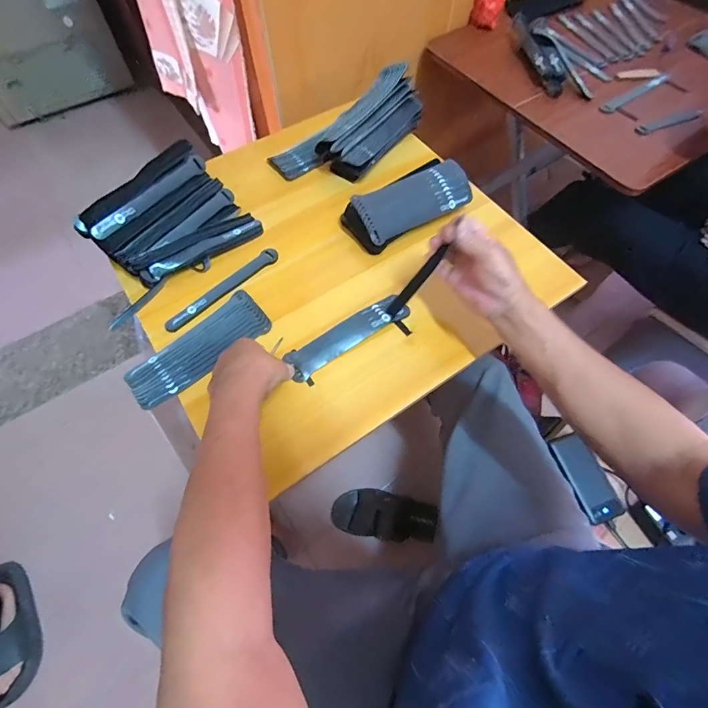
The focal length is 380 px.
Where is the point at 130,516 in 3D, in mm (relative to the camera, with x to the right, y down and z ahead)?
(-643, 468, 1083)

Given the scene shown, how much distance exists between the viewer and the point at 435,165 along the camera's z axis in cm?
62.6

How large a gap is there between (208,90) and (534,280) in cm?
78.3

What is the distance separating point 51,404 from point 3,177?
1.206 metres

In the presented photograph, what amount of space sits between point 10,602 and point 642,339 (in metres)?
1.488

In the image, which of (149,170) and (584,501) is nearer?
(149,170)

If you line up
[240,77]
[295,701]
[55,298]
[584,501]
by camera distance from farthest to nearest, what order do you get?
[55,298]
[240,77]
[584,501]
[295,701]

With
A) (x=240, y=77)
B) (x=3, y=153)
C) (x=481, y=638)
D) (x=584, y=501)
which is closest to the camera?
(x=481, y=638)

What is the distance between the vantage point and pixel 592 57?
78.8 cm

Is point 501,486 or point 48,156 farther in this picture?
point 48,156

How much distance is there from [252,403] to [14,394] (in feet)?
3.440

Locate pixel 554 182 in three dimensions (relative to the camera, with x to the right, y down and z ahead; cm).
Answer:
(46.7, -40.0, 87.6)

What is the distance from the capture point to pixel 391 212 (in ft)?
1.924

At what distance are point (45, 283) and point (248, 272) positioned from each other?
1834 mm

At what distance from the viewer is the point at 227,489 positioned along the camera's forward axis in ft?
0.987

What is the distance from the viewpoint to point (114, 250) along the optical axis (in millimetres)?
541

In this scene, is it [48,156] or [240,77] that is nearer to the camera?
[240,77]

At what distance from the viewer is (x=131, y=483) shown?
112.1 centimetres

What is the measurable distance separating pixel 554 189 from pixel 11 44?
186.5cm

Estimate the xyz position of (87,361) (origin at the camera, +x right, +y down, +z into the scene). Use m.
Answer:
(-0.736, 0.021, 1.038)

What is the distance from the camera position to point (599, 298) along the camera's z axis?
1151 millimetres

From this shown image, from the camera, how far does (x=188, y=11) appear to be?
69.2 cm

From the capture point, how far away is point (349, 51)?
2.498ft
